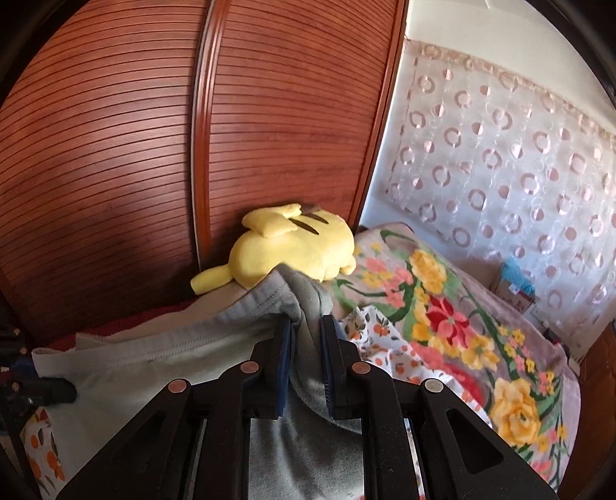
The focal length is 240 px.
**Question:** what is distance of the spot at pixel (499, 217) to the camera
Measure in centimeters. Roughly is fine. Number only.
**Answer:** 122

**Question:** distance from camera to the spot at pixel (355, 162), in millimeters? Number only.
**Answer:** 897

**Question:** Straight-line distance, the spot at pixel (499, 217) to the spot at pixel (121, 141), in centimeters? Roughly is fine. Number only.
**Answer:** 196

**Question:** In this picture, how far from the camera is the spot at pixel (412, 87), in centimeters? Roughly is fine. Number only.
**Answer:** 134

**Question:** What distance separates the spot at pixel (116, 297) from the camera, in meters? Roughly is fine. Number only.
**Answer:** 0.55

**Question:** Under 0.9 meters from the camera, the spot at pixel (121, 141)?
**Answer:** yes

